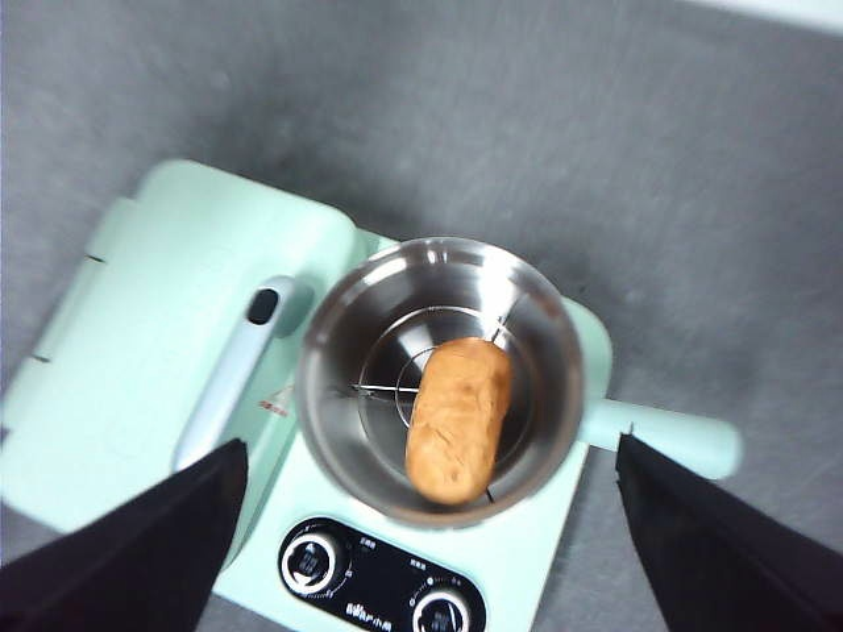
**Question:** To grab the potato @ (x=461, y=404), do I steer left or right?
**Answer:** right

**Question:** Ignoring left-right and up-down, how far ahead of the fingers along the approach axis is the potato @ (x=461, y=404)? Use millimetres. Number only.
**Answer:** 162

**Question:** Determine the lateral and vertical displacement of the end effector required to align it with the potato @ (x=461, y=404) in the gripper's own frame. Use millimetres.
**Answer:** 15 right / 81 down

